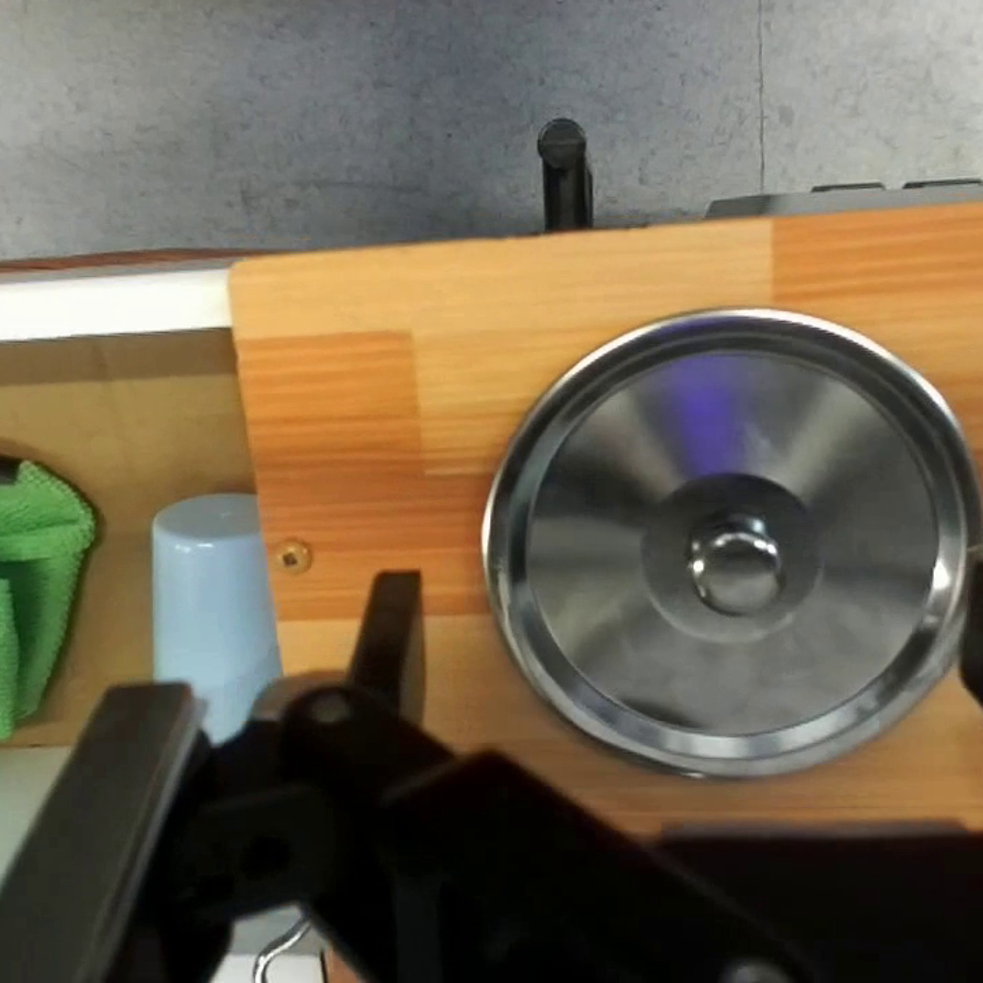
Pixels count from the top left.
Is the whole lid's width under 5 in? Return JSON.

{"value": true}

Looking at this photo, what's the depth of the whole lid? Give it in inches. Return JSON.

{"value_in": 8.0}

